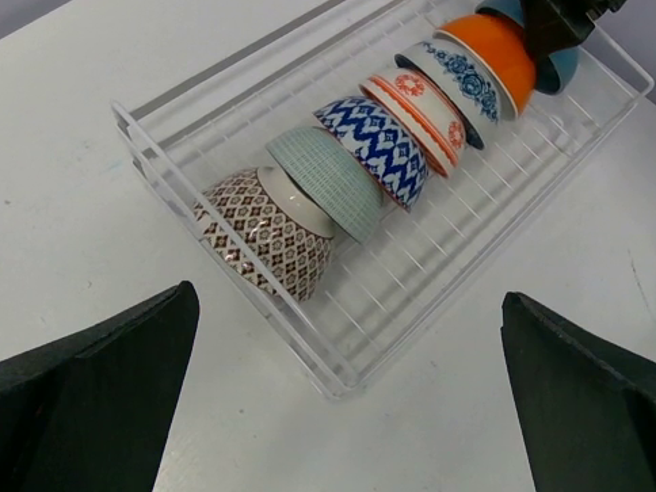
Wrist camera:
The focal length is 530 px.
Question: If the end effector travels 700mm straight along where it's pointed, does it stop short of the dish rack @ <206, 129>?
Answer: no

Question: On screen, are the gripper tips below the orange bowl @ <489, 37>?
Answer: yes

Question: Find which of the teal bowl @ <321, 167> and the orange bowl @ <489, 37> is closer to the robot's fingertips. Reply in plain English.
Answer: the teal bowl

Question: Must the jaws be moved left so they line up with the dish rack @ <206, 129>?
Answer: yes

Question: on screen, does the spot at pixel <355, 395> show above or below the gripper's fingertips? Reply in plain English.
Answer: The spot at pixel <355, 395> appears below the gripper's fingertips in the photo.

